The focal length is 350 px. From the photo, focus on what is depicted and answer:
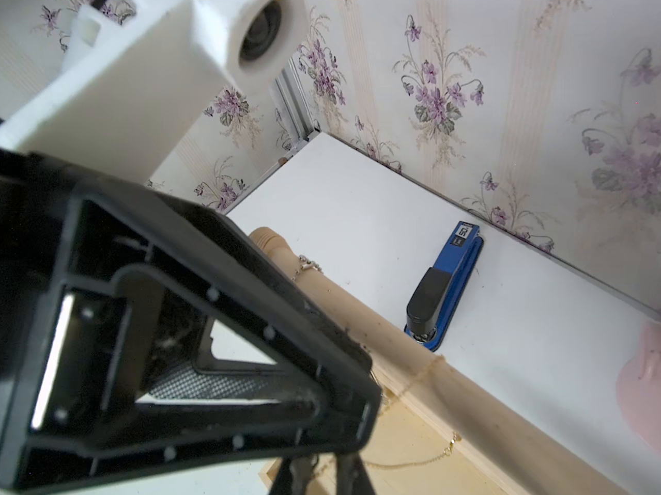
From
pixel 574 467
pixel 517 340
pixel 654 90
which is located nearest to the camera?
pixel 574 467

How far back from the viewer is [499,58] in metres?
0.337

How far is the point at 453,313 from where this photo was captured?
15.67 inches

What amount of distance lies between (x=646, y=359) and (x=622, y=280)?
0.463 feet

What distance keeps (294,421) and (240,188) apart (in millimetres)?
670

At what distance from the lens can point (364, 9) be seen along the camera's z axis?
0.422 meters

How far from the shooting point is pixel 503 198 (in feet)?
1.427

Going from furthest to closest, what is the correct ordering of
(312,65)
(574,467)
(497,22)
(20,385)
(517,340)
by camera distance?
(312,65) → (517,340) → (497,22) → (574,467) → (20,385)

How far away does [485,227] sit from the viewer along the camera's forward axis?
17.76 inches

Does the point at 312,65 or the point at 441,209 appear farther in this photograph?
the point at 312,65

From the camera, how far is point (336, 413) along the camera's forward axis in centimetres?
8.5

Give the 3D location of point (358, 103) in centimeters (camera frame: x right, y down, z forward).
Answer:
(4.2, -20.6, 54.6)

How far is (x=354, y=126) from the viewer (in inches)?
23.18

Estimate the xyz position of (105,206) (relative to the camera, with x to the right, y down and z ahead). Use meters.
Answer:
(-0.046, -0.008, 0.069)

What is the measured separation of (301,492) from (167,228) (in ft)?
0.203

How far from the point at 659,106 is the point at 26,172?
371mm

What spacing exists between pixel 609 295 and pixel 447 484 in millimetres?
240

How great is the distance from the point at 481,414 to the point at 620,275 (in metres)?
0.350

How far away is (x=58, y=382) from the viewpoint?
69 mm

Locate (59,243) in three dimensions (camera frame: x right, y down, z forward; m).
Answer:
(-0.056, -0.001, 0.069)

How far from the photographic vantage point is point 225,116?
0.626m

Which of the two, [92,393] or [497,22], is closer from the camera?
[92,393]

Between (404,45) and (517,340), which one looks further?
(404,45)
